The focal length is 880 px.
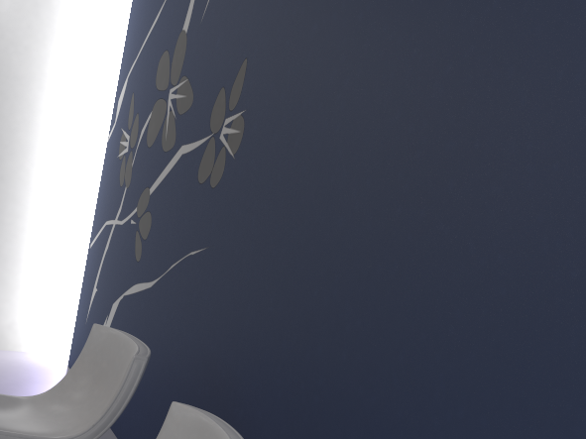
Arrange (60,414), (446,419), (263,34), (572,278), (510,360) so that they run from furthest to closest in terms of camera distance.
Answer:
(263,34)
(60,414)
(446,419)
(510,360)
(572,278)

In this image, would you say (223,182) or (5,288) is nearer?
(223,182)

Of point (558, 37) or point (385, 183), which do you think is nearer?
point (558, 37)

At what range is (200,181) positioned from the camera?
4139 millimetres

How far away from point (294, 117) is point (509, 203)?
136 centimetres

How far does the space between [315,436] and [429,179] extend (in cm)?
93

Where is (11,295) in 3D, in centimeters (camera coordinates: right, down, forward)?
(-191, 52, 616)

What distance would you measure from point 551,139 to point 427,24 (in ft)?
2.32

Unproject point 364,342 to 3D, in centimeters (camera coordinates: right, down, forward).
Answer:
(21, 36, 258)

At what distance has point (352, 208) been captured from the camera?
109 inches

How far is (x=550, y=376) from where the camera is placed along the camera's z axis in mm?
1848

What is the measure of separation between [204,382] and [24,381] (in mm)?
2245

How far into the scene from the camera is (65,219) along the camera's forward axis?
6245 millimetres

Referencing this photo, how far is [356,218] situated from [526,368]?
36.9 inches

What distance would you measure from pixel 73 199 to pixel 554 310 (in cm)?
486

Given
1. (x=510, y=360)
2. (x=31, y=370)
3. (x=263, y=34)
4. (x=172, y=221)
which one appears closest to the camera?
(x=510, y=360)

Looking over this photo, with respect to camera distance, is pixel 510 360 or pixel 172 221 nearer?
pixel 510 360

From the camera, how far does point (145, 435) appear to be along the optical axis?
4.33 meters

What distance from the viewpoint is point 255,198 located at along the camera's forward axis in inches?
138

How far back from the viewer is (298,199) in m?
3.14

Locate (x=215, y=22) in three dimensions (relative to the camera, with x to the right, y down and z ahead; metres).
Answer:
(-0.37, -0.95, 4.29)

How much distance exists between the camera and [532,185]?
2.00 meters

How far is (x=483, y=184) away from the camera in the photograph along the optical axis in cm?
217
